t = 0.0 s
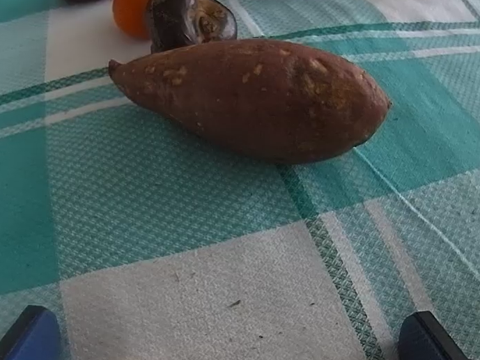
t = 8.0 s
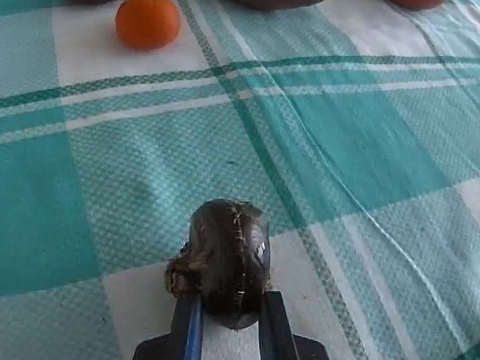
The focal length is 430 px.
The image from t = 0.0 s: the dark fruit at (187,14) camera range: 158 millimetres
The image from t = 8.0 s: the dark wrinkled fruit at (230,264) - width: 26 millimetres
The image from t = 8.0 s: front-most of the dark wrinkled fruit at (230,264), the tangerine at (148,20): The dark wrinkled fruit
